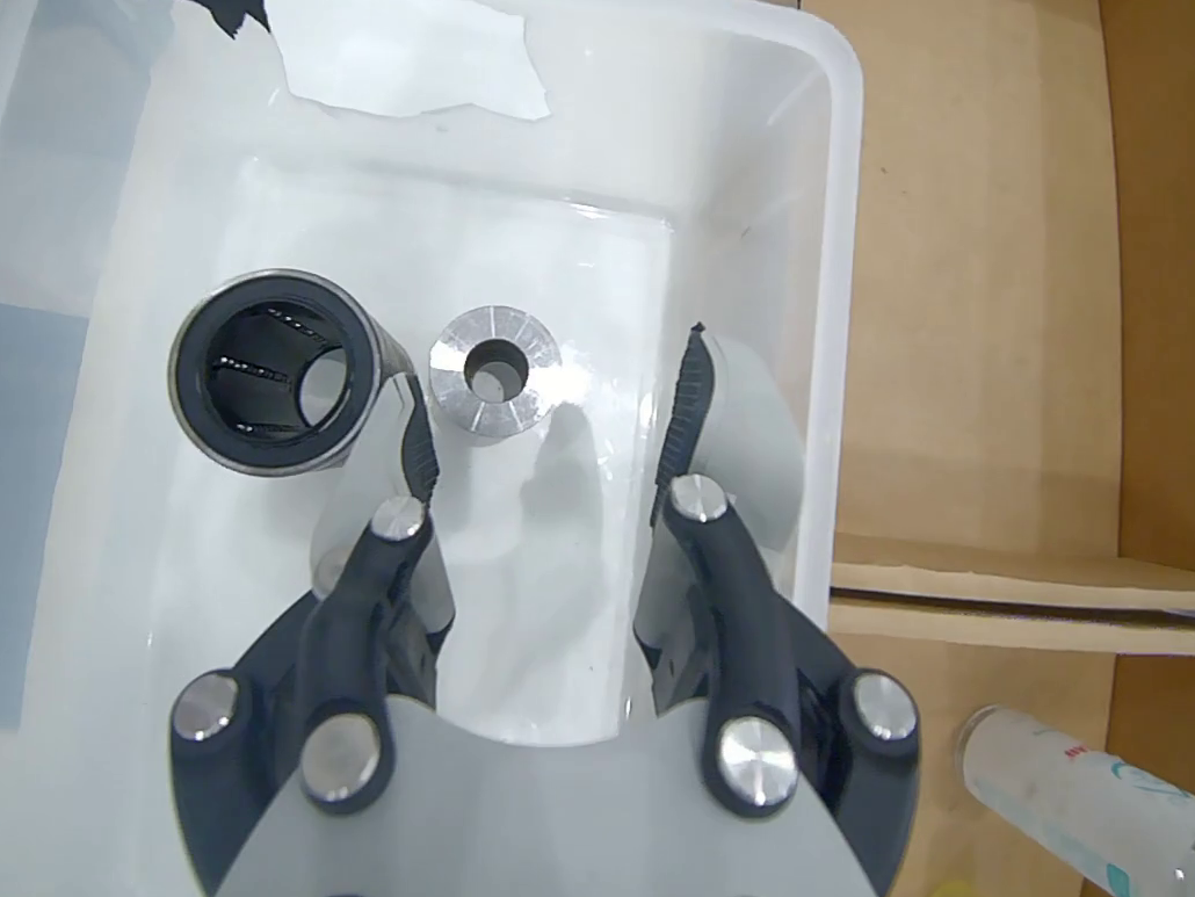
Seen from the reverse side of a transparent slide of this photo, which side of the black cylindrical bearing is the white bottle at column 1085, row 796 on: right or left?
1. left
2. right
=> 1
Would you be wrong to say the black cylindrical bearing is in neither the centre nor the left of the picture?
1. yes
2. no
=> 1
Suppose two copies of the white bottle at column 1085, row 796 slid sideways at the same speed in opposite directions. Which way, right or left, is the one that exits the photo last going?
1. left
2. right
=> 1
